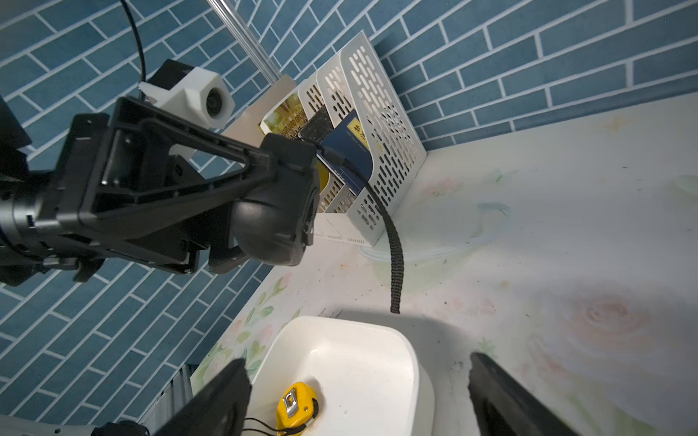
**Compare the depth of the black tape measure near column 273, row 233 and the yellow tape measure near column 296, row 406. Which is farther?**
The yellow tape measure.

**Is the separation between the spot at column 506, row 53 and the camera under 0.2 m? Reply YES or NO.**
NO.

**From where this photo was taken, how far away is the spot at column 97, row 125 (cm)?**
14.1 cm.

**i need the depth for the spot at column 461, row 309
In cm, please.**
30.3 cm.

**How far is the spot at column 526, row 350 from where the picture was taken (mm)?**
239 mm.

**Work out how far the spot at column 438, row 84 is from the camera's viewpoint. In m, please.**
0.502 m.

